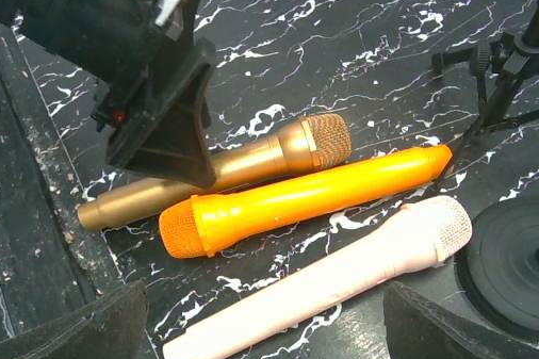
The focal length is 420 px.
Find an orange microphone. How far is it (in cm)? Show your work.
Pixel: (203, 225)
Edge pixels: (161, 235), (439, 174)
Apparent size = √((439 - 161)² + (235 - 174)²) = 285 px
Physical size ≈ 22.0 cm
Distance from the camera = focal length × physical size / apparent size = 420 × 22.0 / 285 = 32.4 cm
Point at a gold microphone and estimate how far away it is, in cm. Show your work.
Pixel: (314, 143)
Edge pixels: (78, 209), (347, 134)
Apparent size = √((347 - 78)² + (209 - 134)²) = 279 px
Physical size ≈ 23.1 cm
Distance from the camera = focal length × physical size / apparent size = 420 × 23.1 / 279 = 34.8 cm
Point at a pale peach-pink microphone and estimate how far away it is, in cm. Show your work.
Pixel: (428, 230)
Edge pixels: (163, 349), (467, 214)
Apparent size = √((467 - 163)² + (349 - 214)²) = 333 px
Physical size ≈ 23.1 cm
Distance from the camera = focal length × physical size / apparent size = 420 × 23.1 / 333 = 29.1 cm
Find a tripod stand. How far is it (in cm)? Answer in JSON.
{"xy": [533, 264], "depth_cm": 29.0}
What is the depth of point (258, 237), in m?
0.346
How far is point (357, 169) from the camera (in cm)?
32.4
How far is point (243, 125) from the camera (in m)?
0.395
